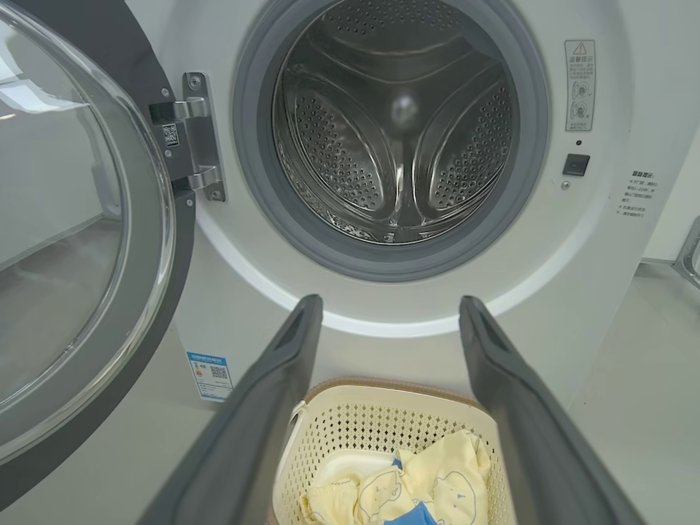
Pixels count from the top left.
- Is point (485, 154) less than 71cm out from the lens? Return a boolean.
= True
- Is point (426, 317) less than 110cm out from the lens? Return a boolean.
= True
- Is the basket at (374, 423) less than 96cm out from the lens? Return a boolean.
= True
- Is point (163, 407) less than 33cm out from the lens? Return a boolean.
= False
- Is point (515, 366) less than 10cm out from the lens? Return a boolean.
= True
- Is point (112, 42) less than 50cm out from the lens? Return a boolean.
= True
